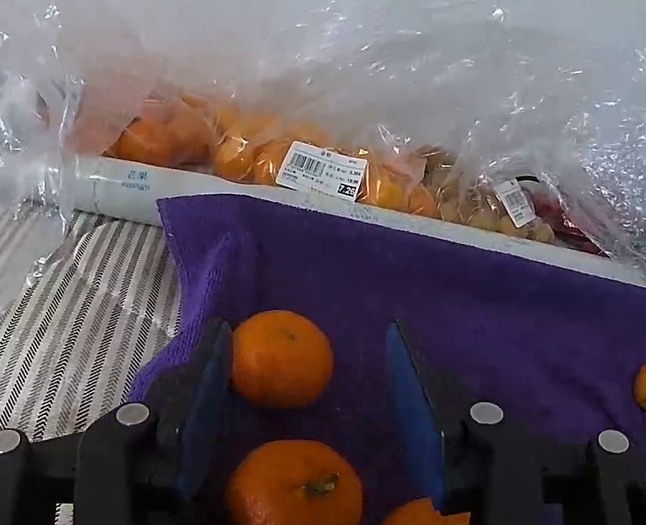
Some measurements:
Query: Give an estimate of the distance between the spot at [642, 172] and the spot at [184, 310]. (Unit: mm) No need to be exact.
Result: 365 millimetres.
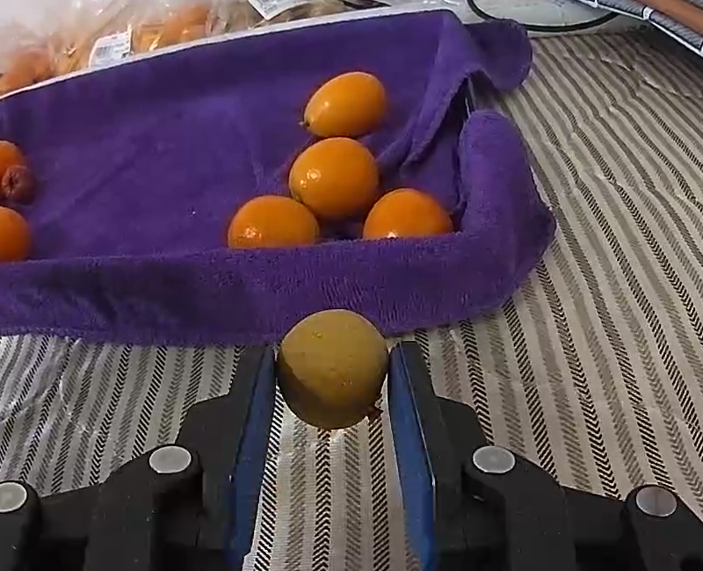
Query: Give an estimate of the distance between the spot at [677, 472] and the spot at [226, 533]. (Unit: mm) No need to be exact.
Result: 124 millimetres.
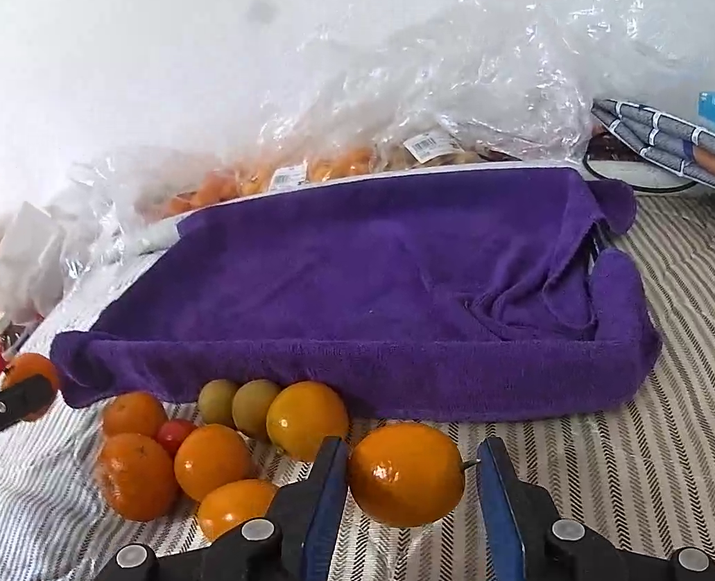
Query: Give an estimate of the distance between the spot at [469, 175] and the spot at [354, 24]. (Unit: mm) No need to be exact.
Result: 266 millimetres.
